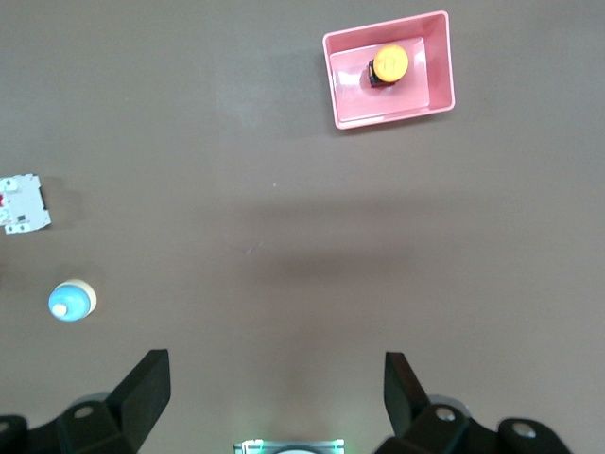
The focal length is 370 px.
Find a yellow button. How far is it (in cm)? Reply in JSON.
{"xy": [388, 62], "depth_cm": 41.3}
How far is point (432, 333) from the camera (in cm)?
58.4
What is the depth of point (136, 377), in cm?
12.5
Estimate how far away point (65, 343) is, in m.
0.61
